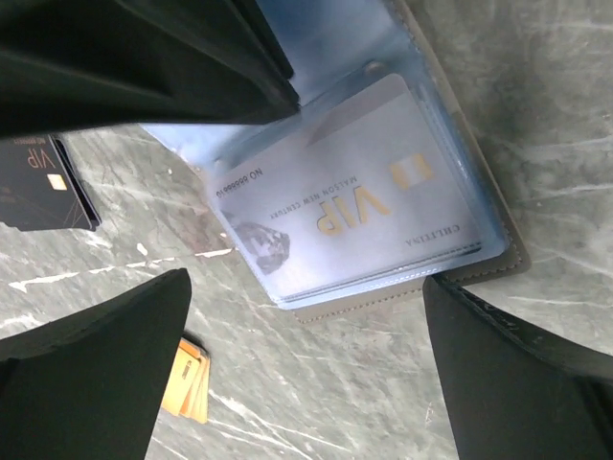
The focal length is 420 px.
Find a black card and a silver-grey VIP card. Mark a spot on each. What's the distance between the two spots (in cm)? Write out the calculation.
Black card: pixel (20, 172), depth ≈ 22.0 cm
Silver-grey VIP card: pixel (342, 205), depth ≈ 13.6 cm
Offset in the image plane ≈ 17.1 cm
Depth offset = 22.0 - 13.6 = 8.4 cm
Distance = sqrt(offset in the image plane^2 + depth offset^2) = sqrt(17.1^2 + 8.4^2) = 19.1 cm
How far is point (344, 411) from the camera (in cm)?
22.4
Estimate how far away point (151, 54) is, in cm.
8.5
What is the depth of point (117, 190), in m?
0.205
